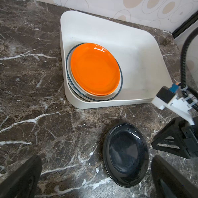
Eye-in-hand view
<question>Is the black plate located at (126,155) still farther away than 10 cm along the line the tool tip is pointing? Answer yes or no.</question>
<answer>yes</answer>
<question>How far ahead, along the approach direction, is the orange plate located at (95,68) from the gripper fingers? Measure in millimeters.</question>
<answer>Still 259 mm.</answer>
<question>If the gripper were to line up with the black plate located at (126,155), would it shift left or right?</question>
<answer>Pretty sure it's right.</answer>
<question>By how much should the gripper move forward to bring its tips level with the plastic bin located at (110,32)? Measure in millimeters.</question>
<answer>I'd say 402 mm.</answer>
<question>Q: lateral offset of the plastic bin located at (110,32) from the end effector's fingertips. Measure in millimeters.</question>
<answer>About 58 mm to the right, I think.</answer>
